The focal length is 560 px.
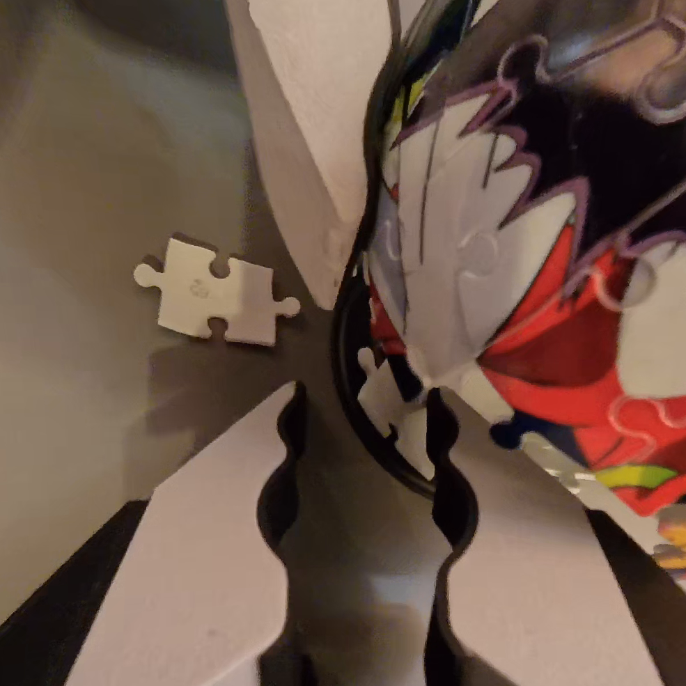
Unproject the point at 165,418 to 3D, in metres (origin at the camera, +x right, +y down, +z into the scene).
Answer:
(-0.044, 0.020, 0.141)

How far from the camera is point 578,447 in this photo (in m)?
0.07

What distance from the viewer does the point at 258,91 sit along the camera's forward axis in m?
0.10

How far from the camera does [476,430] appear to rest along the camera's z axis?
11.2 cm

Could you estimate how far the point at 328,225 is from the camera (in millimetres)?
102

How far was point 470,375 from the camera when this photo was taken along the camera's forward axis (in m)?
0.08

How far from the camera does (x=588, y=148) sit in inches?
2.67

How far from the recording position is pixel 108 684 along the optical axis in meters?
0.06

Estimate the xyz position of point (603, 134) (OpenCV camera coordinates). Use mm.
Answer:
(29, -22, 67)

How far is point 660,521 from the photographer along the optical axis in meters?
0.08

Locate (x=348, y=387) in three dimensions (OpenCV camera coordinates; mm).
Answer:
(2, 14, 156)

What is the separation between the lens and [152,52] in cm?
18.6
